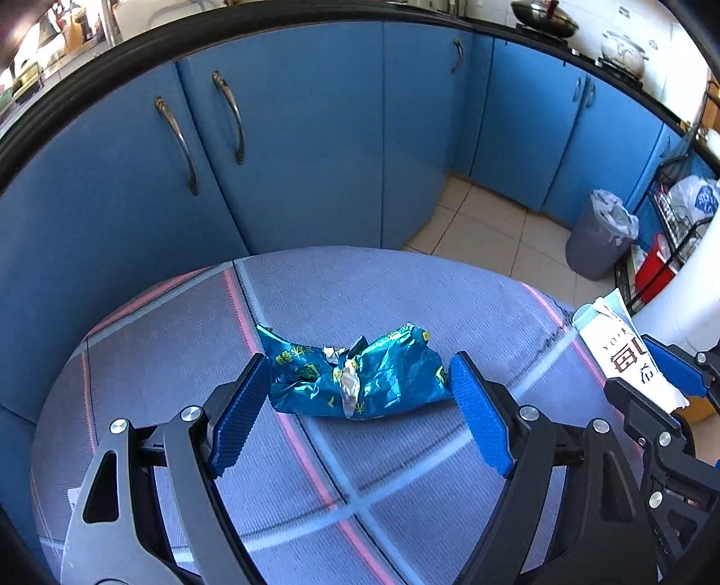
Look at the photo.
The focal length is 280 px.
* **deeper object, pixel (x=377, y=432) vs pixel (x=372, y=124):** Pixel (x=372, y=124)
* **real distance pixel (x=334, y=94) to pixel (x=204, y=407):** 42.1 centimeters
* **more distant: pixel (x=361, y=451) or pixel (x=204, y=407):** Pixel (x=361, y=451)
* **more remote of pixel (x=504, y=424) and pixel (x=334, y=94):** Pixel (x=334, y=94)
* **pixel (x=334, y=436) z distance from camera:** 11.6 centimeters
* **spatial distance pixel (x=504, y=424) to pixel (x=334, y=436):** 7.9 centimeters
